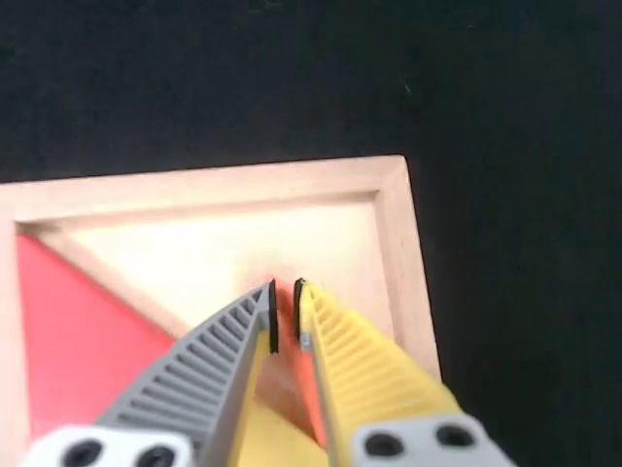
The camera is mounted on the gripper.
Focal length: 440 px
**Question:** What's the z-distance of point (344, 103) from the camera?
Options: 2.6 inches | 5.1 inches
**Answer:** 5.1 inches

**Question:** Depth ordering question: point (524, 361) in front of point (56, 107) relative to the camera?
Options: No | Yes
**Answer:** No

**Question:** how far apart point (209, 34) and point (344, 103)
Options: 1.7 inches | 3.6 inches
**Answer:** 1.7 inches

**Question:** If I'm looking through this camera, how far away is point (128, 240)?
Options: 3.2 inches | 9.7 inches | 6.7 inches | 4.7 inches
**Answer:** 4.7 inches

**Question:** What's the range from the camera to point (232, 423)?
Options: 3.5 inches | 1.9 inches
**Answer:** 3.5 inches

